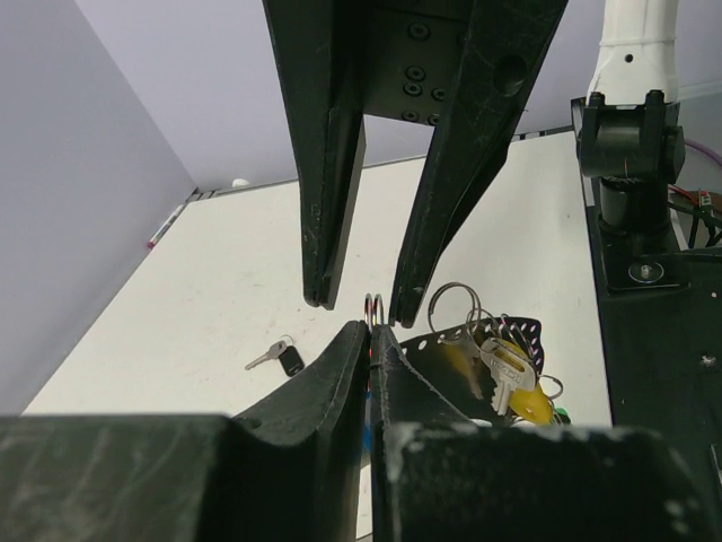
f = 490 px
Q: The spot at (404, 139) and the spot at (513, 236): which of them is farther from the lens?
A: I think the spot at (404, 139).
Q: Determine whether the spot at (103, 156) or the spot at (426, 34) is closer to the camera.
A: I'd say the spot at (426, 34).
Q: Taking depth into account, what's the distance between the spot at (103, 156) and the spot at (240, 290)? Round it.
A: Straight line: 39 centimetres.
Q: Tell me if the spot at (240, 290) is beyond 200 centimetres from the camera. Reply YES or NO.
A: NO.
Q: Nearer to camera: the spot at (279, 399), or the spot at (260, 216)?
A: The closer one is the spot at (279, 399).
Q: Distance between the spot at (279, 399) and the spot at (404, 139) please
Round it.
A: I get 79 centimetres.
